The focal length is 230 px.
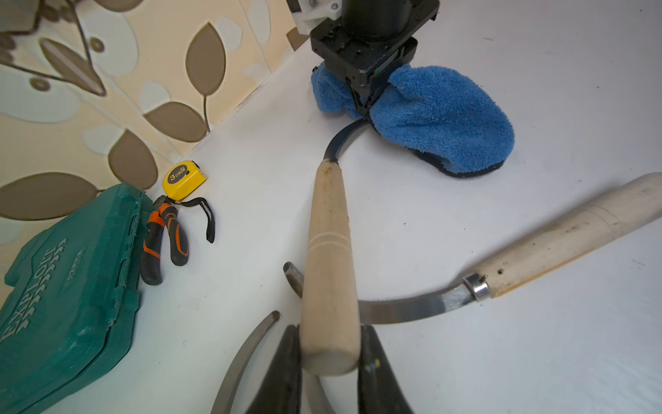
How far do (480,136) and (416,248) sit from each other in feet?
0.346

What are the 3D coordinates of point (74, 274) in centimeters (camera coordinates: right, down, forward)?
(-28.0, 7.0, 25.2)

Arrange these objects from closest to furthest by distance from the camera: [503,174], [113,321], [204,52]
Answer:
[503,174] → [113,321] → [204,52]

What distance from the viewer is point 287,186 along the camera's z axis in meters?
0.293

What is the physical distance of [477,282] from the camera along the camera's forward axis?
0.153 meters

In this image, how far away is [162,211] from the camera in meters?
0.330

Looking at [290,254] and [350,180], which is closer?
[290,254]

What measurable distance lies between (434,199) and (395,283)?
0.081m

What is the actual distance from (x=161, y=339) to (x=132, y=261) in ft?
0.356

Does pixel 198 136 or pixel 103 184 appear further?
pixel 198 136

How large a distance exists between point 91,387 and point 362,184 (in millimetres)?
342

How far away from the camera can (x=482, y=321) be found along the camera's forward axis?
0.154 metres

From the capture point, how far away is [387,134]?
0.784 feet

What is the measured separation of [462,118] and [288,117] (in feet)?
0.879

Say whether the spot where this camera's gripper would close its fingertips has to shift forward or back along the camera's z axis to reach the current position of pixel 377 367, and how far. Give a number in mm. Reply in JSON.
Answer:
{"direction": "back", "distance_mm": 24}

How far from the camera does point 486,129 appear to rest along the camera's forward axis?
196 mm

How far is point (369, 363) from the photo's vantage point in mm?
73

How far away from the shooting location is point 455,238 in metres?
0.189

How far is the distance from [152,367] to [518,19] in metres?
0.575

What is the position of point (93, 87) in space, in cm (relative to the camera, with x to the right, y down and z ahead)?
(-36.1, -17.1, 35.3)

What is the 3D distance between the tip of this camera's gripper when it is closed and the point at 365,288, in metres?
0.103

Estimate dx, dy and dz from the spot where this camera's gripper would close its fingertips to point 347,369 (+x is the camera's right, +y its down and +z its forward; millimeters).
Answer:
(6, 1, -17)

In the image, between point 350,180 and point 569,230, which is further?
point 350,180

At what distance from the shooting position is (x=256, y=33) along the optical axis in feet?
1.597

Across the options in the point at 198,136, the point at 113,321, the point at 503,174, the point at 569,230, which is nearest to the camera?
the point at 569,230

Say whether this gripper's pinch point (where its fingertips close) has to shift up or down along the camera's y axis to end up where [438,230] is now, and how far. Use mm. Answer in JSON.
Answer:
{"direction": "up", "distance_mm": 31}

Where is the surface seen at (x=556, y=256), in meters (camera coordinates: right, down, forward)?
(0.140, 0.029, 0.143)
